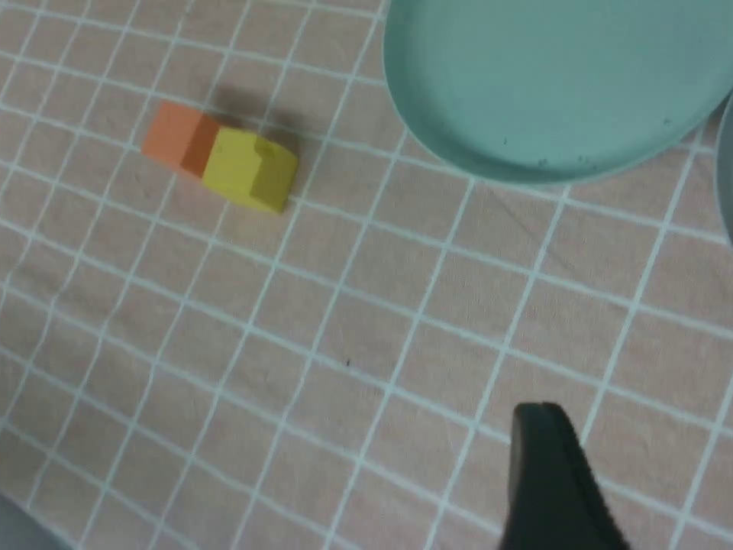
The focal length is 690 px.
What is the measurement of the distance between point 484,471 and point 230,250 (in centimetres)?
19.6

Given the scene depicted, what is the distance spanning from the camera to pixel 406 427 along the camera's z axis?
34.4 cm

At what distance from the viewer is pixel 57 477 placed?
0.427 m

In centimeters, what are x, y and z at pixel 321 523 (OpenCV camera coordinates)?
(-2.3, 12.6, 35.1)

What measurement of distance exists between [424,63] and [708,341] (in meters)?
0.208

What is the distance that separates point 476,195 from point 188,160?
0.167 m

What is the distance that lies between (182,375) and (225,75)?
0.193m

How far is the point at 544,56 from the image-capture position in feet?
1.184

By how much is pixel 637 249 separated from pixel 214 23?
0.310m

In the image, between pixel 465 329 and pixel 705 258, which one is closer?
pixel 705 258

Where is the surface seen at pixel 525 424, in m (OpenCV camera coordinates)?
(0.023, 0.022, 0.101)

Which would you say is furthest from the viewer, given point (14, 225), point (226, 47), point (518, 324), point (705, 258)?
point (14, 225)

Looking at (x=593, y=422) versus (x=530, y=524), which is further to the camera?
(x=593, y=422)

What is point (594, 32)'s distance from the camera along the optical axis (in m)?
0.353

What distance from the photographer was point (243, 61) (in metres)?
0.447

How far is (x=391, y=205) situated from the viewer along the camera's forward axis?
0.378 m

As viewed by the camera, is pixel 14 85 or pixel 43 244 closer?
pixel 43 244

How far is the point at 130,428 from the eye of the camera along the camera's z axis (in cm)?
41.4

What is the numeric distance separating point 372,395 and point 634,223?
0.504 feet

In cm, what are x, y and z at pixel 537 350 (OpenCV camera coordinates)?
(8.1, 3.6, 32.7)

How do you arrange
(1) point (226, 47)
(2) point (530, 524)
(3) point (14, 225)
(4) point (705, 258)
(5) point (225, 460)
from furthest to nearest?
(3) point (14, 225) → (1) point (226, 47) → (5) point (225, 460) → (4) point (705, 258) → (2) point (530, 524)

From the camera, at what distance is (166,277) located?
16.92 inches

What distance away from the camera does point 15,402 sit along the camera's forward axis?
1.495 feet
